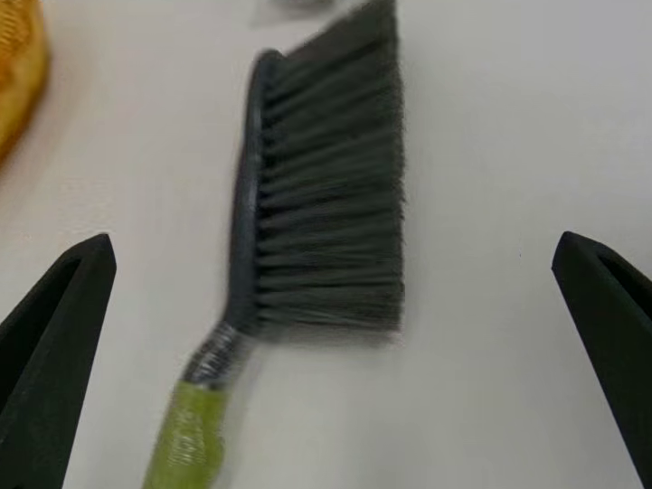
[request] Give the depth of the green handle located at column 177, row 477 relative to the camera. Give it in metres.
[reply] ~0.224 m
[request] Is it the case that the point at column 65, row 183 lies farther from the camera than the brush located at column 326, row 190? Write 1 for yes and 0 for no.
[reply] 1
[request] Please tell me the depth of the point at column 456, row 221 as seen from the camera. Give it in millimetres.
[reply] ~257 mm
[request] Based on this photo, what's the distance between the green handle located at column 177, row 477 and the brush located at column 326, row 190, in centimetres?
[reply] ~12.9 cm
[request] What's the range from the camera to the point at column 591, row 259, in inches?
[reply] ~4.2 in
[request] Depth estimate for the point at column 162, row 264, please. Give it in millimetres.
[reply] ~284 mm
